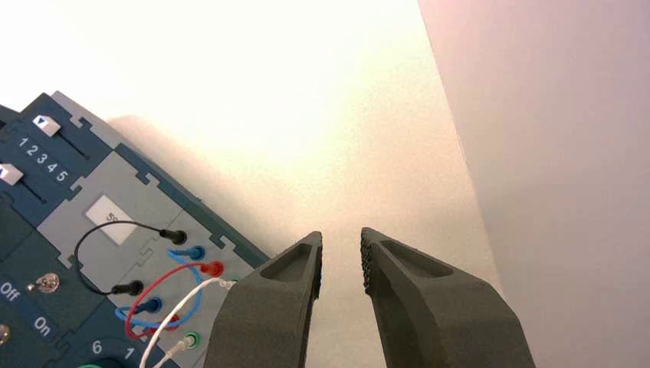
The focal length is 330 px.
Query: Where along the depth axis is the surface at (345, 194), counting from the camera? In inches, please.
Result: Somewhere near 14.8 inches.
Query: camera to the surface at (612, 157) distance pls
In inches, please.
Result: Maybe 15.0 inches.
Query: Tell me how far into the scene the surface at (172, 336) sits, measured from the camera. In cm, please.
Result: The camera is 27.8 centimeters from the surface at (172, 336).
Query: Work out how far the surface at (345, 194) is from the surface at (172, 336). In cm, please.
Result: Around 22.0 centimeters, point to point.
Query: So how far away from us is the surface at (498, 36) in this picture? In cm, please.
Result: It's 42.3 centimeters away.
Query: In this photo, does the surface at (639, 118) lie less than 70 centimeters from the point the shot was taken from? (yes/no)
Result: Yes.
